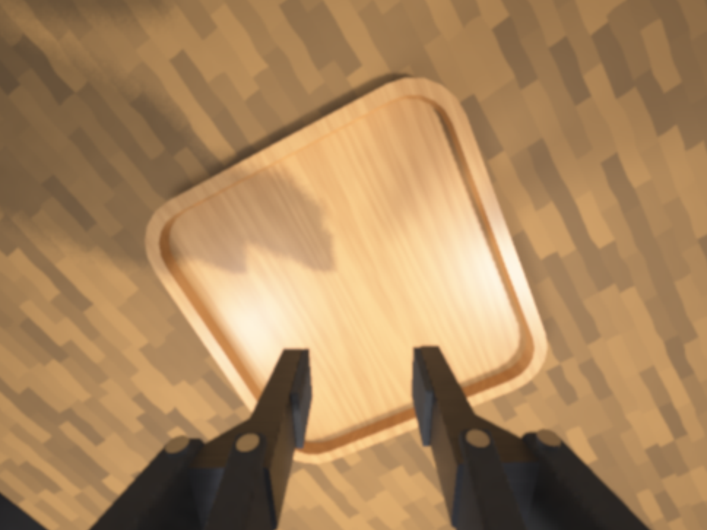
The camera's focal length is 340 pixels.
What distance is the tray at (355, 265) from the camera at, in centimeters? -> Approximately 18.2 centimeters.
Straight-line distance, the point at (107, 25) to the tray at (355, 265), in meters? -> I'd say 0.159 meters.
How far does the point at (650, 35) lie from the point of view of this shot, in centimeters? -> That's 15.3 centimeters.
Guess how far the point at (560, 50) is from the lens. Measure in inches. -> Roughly 6.1 inches.
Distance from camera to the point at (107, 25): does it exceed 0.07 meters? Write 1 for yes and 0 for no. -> 1
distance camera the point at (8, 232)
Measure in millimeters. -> I'd estimate 185 millimeters.
